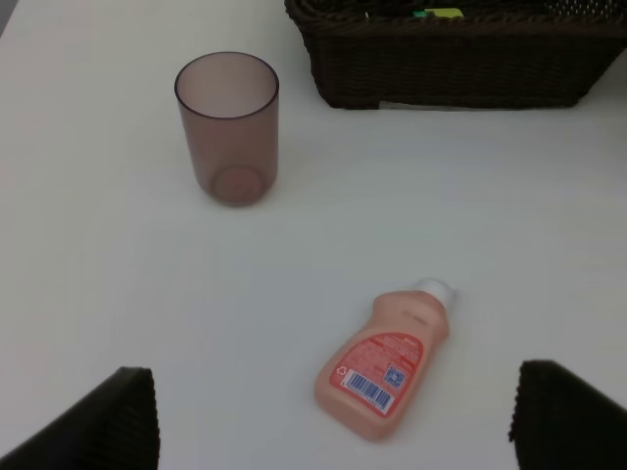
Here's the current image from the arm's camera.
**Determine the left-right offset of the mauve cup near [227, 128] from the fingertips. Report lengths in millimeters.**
Left 60 millimeters.

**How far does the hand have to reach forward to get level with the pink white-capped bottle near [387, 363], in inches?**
About 7.9 inches.

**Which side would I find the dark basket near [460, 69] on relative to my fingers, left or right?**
Right.

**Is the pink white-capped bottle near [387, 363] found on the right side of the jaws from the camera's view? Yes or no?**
Yes.

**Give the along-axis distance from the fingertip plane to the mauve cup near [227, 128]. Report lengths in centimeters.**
About 28.1 centimeters.

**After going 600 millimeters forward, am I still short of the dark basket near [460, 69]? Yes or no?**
No.

